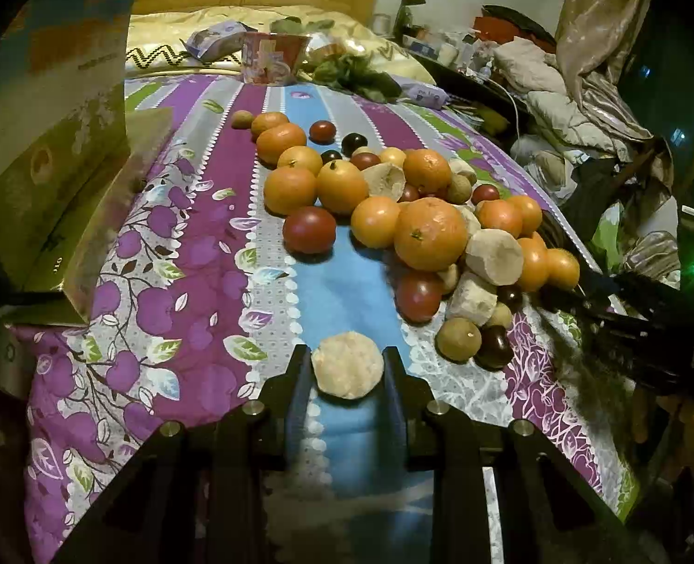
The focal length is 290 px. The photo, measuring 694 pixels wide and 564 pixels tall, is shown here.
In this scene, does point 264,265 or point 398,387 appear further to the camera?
point 264,265

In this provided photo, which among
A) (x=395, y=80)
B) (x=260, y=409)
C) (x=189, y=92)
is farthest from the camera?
(x=395, y=80)

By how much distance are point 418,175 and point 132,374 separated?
0.758 feet

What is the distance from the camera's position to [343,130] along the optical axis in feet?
1.027

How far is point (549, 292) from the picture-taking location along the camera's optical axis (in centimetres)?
20.6

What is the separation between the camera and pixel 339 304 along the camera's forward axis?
15.8cm

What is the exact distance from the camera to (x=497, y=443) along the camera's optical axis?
0.205 ft

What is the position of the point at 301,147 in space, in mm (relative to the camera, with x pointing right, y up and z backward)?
(-36, 106, -207)

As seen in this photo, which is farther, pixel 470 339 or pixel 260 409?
pixel 470 339

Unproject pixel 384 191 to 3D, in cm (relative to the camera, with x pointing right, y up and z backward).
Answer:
(2.8, 6.6, -20.2)

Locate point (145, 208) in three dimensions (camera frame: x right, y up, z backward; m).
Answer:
(-0.123, 0.044, -0.138)

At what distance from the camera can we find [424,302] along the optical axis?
6.17 inches

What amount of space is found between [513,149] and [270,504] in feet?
5.214

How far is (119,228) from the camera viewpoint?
132 mm

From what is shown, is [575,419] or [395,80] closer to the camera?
[575,419]

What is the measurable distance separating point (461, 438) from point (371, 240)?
0.133 metres

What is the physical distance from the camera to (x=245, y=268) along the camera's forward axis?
0.152m

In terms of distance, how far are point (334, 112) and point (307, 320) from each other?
33.3 cm

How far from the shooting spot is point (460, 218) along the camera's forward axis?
14.6 centimetres

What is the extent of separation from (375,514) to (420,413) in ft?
0.202

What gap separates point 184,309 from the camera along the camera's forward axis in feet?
0.409

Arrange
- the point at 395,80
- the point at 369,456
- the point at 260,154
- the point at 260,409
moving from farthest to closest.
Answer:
the point at 395,80, the point at 260,154, the point at 369,456, the point at 260,409

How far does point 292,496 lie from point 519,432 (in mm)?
89
